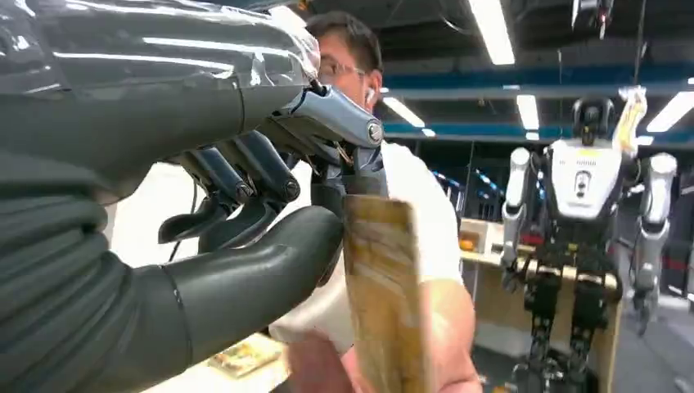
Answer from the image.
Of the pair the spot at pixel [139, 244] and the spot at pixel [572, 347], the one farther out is the spot at pixel [572, 347].
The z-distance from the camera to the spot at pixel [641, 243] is 1.58 meters.
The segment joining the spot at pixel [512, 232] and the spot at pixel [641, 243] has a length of 0.54 meters.
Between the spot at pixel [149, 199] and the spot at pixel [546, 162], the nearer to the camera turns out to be the spot at pixel [149, 199].
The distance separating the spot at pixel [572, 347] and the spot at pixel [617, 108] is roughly 1.21 meters.
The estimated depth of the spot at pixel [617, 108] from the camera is 1.70 meters.
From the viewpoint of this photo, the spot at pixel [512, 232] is 1.90 meters away.
